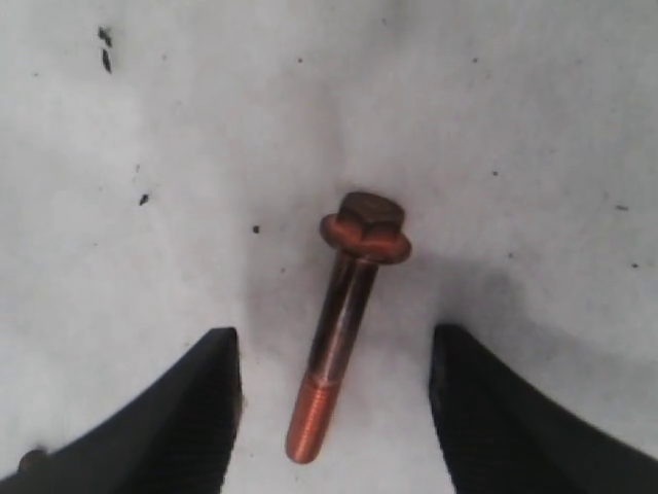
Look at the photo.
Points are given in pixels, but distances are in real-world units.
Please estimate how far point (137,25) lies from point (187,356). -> ~89 mm
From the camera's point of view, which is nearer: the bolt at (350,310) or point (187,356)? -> Point (187,356)
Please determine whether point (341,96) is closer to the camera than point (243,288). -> Yes
